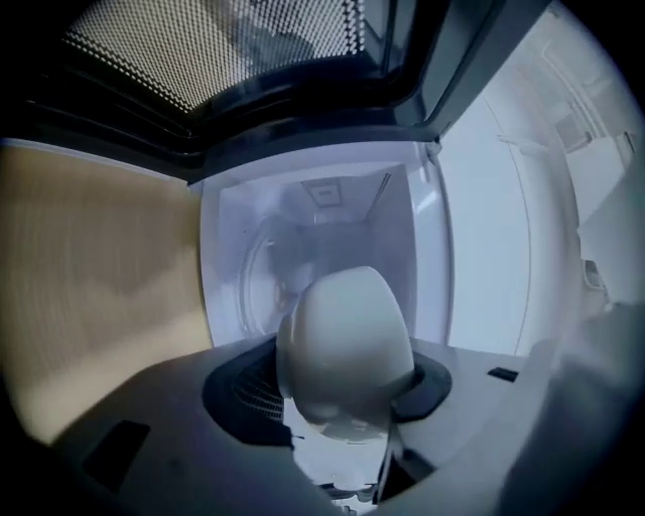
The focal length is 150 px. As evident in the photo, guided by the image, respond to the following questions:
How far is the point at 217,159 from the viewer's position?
0.089 metres

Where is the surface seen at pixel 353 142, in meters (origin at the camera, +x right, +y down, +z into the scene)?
(0.019, -0.076, 0.086)

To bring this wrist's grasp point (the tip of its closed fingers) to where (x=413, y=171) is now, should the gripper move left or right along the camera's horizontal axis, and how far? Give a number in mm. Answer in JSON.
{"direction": "right", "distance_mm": 59}

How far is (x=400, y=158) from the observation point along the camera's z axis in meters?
0.093

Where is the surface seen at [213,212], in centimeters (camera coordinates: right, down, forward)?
(-10.5, -4.3, 12.2)

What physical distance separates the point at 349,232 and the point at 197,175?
33.2cm

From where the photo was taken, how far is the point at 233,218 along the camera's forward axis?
139 millimetres

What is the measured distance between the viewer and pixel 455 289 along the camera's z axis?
0.092 m

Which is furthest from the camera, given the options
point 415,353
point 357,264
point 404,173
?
point 357,264

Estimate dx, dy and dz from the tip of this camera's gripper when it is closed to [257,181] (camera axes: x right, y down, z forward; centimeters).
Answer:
(-6.6, -11.9, 0.8)

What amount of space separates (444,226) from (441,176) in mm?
40

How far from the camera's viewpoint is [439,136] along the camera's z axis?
2.77 inches

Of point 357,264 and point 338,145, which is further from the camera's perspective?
point 357,264

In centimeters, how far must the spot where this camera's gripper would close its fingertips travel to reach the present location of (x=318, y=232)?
30.7

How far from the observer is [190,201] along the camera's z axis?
0.119 metres

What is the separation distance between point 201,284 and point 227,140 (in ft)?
0.449

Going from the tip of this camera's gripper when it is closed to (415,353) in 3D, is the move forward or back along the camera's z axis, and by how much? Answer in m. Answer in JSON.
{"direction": "back", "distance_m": 0.039}

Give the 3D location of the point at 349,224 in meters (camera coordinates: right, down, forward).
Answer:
(0.063, -0.084, 0.381)

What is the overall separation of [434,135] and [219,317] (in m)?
0.229

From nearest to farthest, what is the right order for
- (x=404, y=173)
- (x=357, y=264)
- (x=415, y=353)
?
(x=415, y=353), (x=404, y=173), (x=357, y=264)

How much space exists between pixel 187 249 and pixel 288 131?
0.139 m

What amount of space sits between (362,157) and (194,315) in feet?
0.676

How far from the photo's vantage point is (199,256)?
13.3cm

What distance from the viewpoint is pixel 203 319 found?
0.129m

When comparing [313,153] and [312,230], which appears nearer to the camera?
[313,153]

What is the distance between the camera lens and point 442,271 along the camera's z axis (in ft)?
0.310

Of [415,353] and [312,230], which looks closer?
[415,353]
